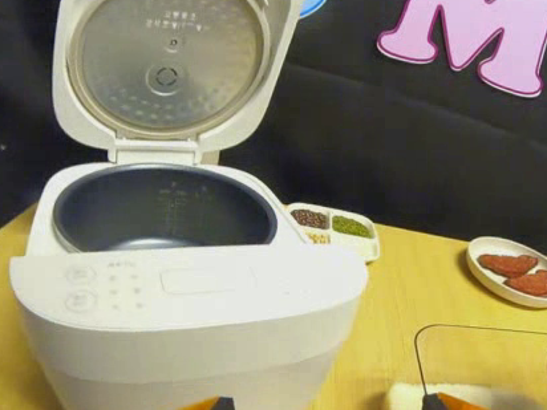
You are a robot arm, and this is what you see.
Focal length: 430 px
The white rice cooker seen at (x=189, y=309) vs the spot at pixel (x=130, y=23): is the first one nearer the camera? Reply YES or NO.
YES
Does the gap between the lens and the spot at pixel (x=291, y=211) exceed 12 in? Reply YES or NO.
YES
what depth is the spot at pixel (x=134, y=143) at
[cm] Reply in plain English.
The estimated depth of the spot at pixel (x=134, y=143) from the camera is 43.9 cm.
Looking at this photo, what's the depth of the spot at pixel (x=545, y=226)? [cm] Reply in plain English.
The spot at pixel (x=545, y=226) has a depth from the camera of 80.3 cm.
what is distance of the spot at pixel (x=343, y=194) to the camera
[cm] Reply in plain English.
The estimated depth of the spot at pixel (x=343, y=194) from the camera is 81.1 cm.
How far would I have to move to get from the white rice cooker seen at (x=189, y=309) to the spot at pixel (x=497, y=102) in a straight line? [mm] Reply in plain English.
distance from the white rice cooker seen at (x=189, y=309) to the spot at pixel (x=497, y=102) is roughly 740 mm
